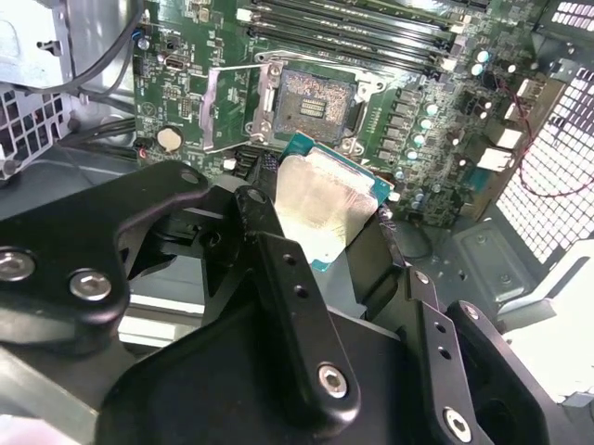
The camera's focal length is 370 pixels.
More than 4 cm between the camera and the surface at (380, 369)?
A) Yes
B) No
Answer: A
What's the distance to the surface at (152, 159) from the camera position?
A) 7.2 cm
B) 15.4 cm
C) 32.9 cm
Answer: C
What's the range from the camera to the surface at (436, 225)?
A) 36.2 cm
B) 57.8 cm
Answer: A
